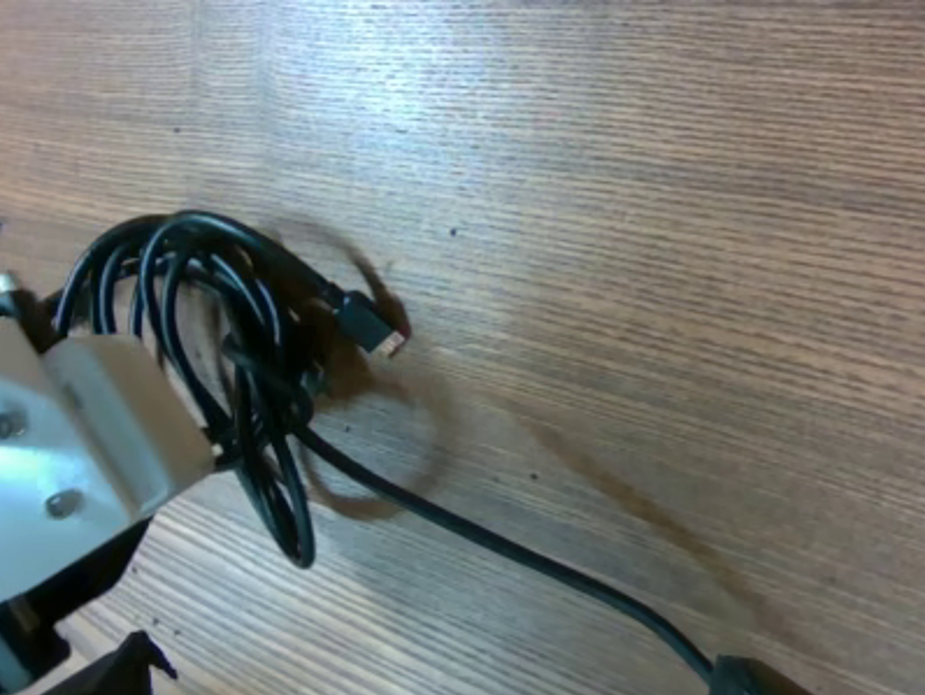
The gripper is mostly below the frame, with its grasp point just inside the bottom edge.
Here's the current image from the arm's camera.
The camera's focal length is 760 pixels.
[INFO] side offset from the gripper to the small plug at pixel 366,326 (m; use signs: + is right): -0.029
